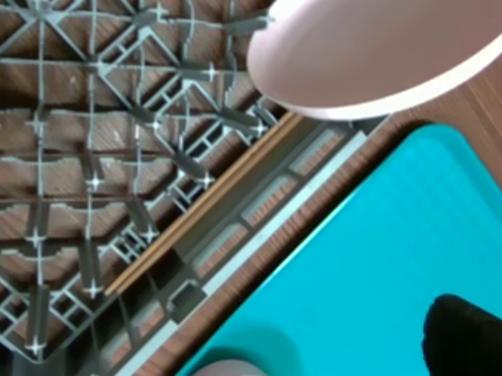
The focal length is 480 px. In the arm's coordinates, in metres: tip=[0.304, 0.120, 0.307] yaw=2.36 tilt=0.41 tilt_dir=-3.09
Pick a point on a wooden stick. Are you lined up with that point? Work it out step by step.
Wooden stick: at (122, 287)
Where the gripper would land: (88, 130)
Error right in the image: about 0.024 m
Error up in the image: about -0.132 m
Image right, in the arm's axes = (cos(yaw), sin(yaw)) = (cos(2.36), sin(2.36)) = (-0.710, 0.704)
Image up, in the arm's axes = (-sin(yaw), cos(yaw)) = (-0.704, -0.710)
Move = error right * image right + error up * image up = 0.024 * (-0.710, 0.704) + (-0.132) * (-0.704, -0.710) = (0.076, 0.111) m
New position = tip + move = (0.304, 0.120) + (0.076, 0.111) = (0.380, 0.231) m
Distance to move = sqrt(0.076^2 + 0.111^2) = 0.135 m
Lined up (within 0.02 m)? 0.135 >= 0.02, so no
